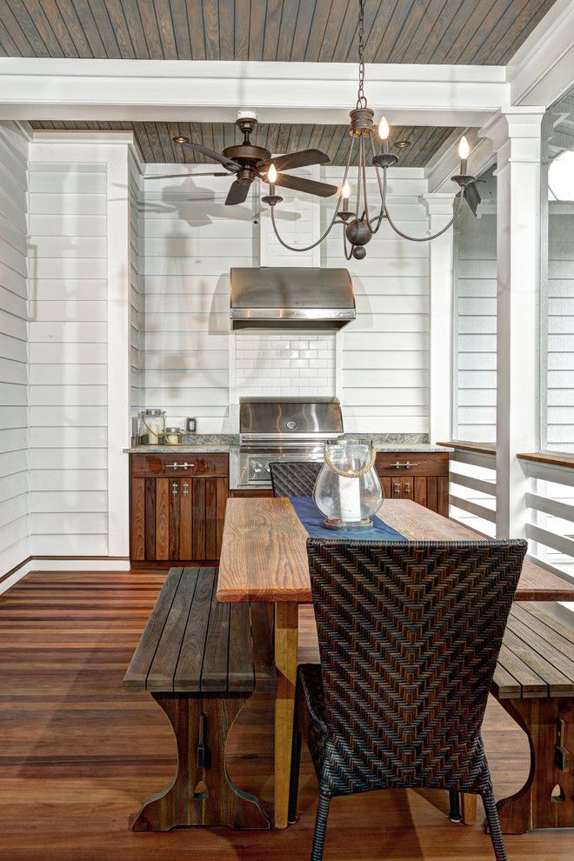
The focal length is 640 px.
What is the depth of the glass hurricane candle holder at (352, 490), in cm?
221.1
